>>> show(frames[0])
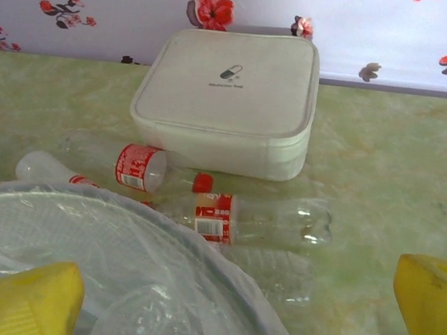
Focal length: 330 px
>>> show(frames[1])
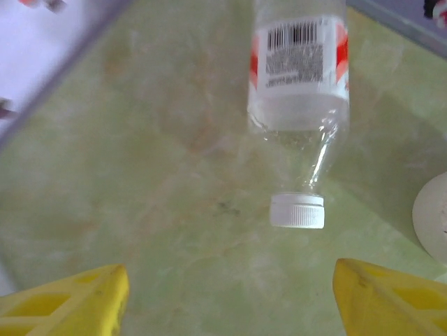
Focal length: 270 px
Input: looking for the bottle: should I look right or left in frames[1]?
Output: right
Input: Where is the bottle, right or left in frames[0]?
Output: left
